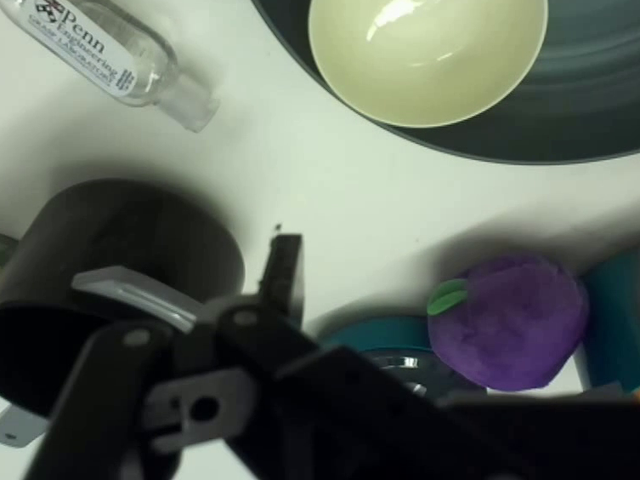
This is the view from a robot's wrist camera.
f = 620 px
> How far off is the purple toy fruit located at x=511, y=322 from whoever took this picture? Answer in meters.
0.328
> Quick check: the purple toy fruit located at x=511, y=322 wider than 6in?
no
